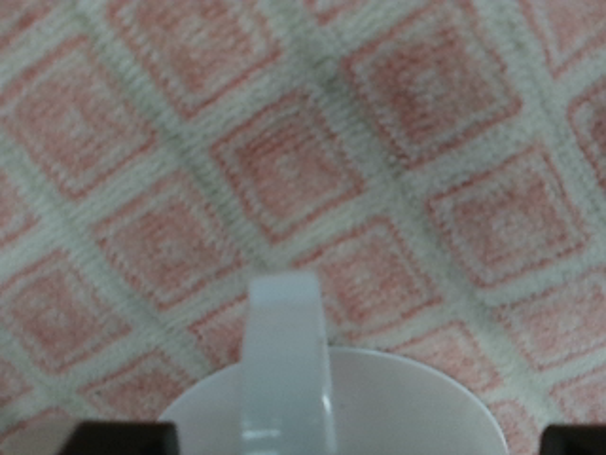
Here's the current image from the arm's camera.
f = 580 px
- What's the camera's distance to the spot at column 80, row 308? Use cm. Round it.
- About 9 cm
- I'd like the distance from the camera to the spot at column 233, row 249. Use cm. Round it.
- About 9 cm
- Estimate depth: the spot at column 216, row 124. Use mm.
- About 82 mm
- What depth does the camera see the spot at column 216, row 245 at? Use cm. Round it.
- About 9 cm
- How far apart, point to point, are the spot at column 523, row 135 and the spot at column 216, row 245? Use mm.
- About 47 mm
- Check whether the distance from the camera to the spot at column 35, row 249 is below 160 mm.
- Yep
